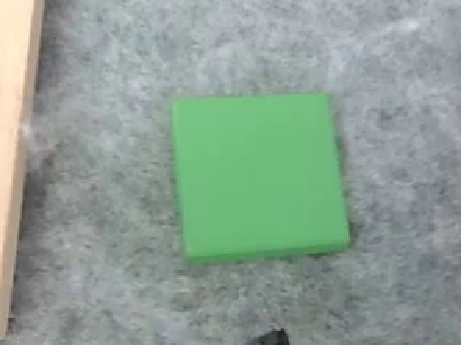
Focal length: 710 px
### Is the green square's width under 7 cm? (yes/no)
Yes.

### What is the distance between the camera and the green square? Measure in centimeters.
15 cm.

